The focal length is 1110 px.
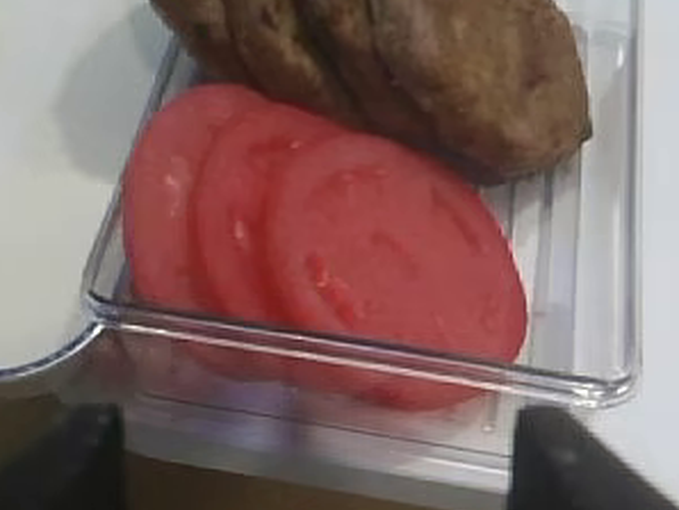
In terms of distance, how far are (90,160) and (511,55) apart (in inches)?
5.29

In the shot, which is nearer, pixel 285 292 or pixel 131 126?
pixel 285 292

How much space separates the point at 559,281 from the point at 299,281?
0.304 ft

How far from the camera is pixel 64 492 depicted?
9.5 cm

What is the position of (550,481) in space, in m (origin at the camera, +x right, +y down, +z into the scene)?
(0.019, 0.021, 0.102)

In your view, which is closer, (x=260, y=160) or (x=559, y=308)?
(x=260, y=160)

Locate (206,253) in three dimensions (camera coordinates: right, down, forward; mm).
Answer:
(-33, 0, 273)

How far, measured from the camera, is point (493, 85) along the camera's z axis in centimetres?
32.1

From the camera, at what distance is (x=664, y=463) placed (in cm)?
29.8

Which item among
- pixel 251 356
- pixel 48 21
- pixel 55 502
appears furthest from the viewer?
pixel 48 21

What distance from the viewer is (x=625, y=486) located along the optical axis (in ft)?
0.326

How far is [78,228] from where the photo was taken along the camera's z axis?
0.331 meters

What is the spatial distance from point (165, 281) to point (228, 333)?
0.89 inches

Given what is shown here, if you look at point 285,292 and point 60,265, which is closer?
point 285,292

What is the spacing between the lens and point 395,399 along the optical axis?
28.0 centimetres

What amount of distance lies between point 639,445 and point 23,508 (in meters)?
0.237

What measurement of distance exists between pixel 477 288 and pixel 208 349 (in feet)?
0.266

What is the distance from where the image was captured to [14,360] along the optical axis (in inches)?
11.95

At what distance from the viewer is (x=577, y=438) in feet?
0.361

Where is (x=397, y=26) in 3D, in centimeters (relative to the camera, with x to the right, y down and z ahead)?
(1.6, -6.3, 30.9)

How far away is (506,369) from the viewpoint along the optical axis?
0.848ft

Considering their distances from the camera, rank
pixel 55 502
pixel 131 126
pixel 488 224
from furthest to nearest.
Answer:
pixel 131 126 → pixel 488 224 → pixel 55 502
